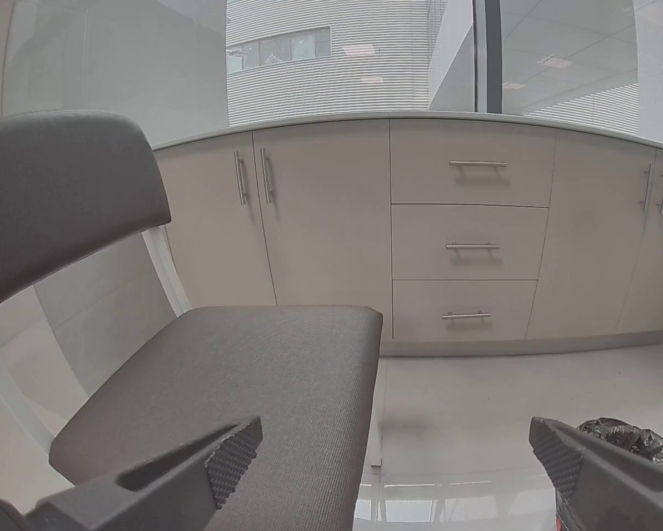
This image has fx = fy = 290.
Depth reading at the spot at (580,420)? Looks like 22.1 in.
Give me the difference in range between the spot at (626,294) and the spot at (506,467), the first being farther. 5.4 in more distance.
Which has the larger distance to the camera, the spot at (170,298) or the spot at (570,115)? It would be the spot at (570,115).
